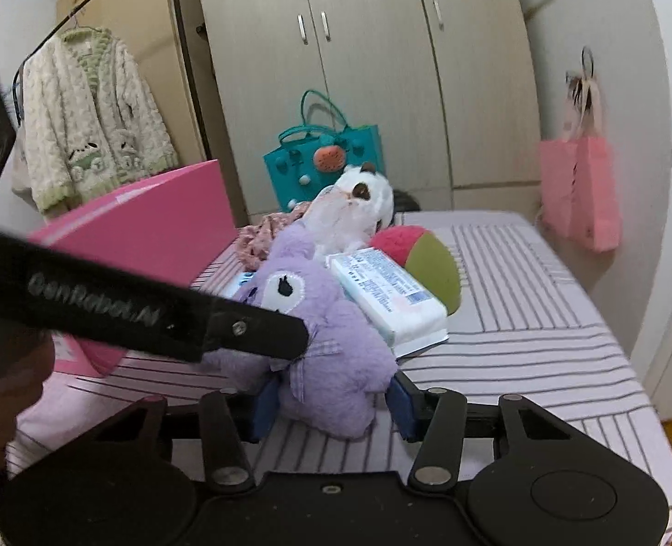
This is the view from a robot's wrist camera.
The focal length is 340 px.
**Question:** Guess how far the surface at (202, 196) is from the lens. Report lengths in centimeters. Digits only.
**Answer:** 37.2

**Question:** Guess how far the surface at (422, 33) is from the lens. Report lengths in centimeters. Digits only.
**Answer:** 86.8

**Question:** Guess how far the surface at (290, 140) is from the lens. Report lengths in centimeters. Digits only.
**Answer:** 104.1

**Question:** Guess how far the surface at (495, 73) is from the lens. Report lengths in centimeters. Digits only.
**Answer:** 89.7

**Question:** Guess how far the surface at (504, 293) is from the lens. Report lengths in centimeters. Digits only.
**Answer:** 23.6

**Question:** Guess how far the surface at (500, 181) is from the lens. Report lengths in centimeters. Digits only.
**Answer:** 105.8

